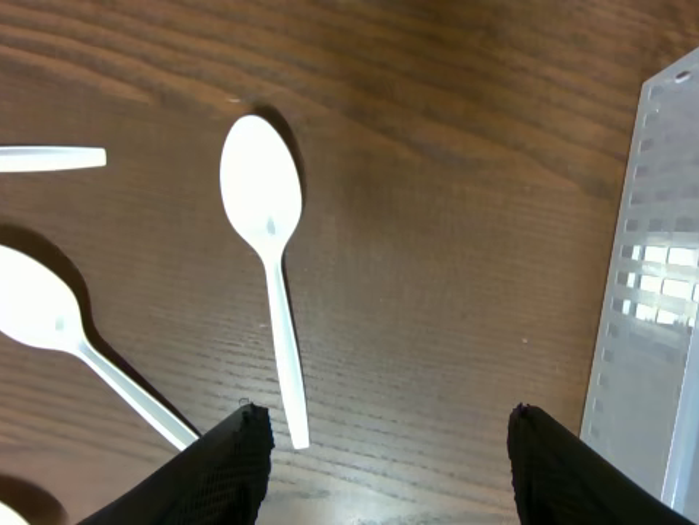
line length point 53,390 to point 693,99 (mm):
331
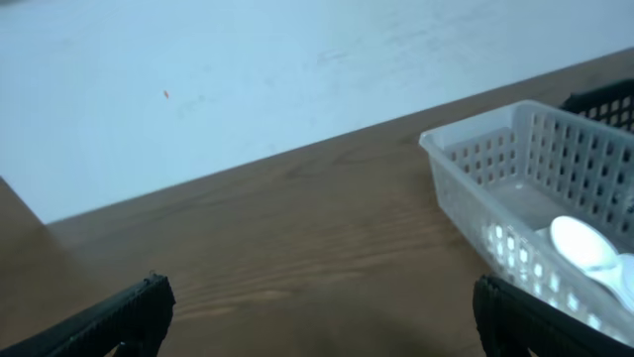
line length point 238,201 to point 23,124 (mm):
412
